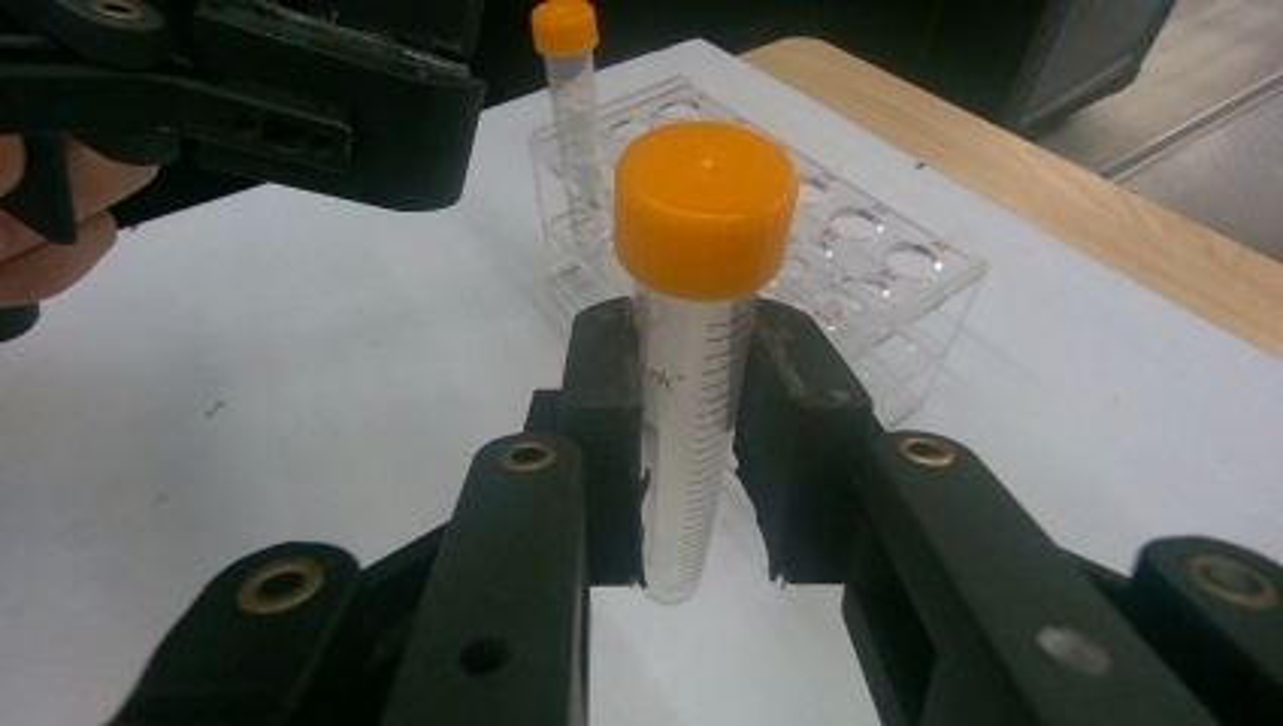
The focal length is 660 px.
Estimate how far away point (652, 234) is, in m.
0.066
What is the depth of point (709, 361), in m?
0.082
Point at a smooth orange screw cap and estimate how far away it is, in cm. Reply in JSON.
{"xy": [706, 176], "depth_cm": 6.6}
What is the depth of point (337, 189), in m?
0.104
